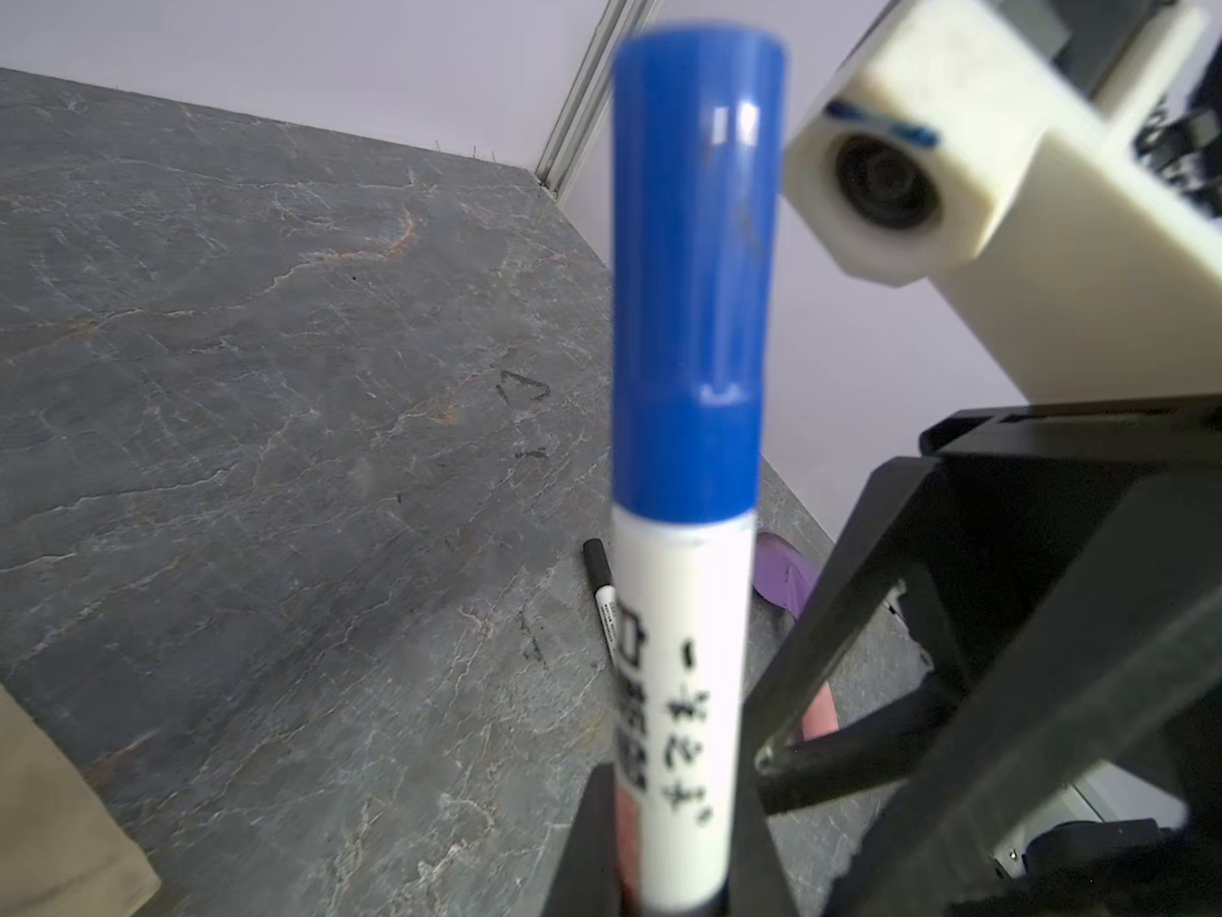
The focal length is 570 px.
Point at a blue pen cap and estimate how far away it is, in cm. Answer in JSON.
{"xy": [697, 102], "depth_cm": 3.9}
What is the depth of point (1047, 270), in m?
0.094
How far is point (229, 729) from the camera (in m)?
0.225
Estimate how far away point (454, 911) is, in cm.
23.1
